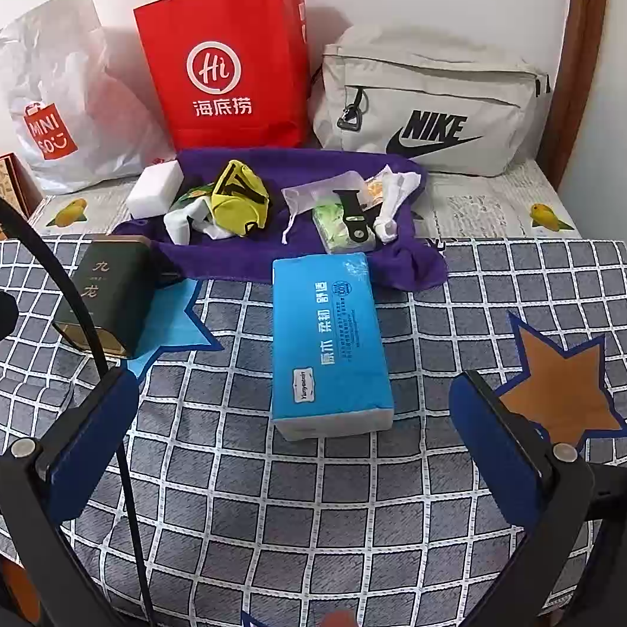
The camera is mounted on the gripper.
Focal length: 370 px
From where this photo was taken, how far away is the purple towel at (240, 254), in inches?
Around 14.7 inches
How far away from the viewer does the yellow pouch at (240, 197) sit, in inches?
Around 16.5 inches
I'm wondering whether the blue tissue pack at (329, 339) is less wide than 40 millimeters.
No
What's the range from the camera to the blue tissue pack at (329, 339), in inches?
Around 11.0 inches
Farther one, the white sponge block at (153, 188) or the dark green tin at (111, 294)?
The white sponge block
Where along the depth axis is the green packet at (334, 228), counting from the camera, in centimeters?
Around 40.1 centimeters
